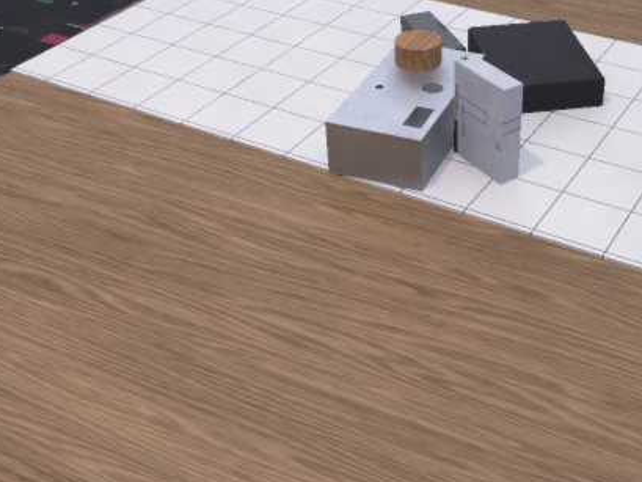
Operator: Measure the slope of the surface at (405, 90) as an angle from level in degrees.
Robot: ~0 deg
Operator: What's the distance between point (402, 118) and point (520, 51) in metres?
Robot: ~0.169 m
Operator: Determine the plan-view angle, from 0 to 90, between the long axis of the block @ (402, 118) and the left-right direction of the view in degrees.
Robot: ~64 deg
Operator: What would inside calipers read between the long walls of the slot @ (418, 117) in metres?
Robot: ~0.014 m
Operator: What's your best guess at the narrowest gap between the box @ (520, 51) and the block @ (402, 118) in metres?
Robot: ~0.005 m
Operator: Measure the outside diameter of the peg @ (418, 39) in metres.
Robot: ~0.036 m
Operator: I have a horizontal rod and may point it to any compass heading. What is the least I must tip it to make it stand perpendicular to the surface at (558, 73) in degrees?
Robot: ~90 deg
